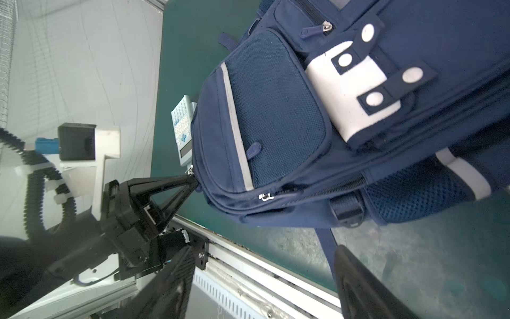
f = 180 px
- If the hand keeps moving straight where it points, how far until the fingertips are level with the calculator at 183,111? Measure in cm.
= 40.4
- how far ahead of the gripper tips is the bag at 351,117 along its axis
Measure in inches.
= 3.6
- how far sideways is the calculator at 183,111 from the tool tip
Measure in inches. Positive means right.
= -7.6
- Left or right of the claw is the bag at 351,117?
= right
